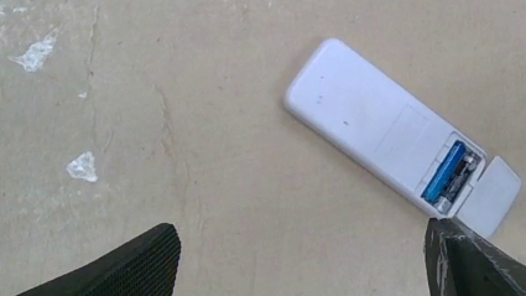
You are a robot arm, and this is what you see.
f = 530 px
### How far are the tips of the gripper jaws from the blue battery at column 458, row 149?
8.3 inches.

